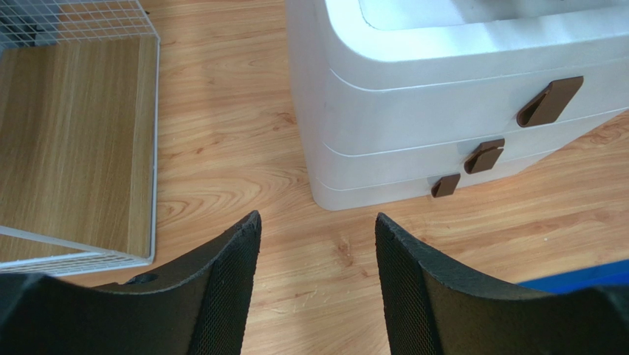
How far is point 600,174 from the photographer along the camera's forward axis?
400 millimetres

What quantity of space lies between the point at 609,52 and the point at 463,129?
0.078 m

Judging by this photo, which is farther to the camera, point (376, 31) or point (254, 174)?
point (254, 174)

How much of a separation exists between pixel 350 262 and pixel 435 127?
0.195 metres

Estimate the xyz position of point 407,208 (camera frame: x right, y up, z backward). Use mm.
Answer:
(102, -32, -372)

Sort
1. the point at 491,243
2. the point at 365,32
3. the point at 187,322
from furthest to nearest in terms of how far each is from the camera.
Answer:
the point at 491,243 > the point at 365,32 > the point at 187,322

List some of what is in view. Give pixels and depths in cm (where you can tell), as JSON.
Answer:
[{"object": "wire shelf", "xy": [74, 140]}, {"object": "desk", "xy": [222, 169], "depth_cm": 37.7}]

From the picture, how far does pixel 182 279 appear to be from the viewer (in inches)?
2.88

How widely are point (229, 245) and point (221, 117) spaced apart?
331 mm

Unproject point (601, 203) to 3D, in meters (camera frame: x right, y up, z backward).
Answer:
(0.345, -0.028, -0.386)

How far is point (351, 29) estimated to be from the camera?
0.138m

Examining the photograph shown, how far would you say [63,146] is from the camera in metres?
0.365

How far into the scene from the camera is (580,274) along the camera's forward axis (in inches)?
13.97

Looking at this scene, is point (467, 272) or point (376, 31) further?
point (376, 31)

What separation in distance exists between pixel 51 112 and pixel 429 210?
0.466 m

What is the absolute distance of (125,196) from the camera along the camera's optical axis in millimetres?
348

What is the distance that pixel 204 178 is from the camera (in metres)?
0.372

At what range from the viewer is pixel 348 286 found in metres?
0.339
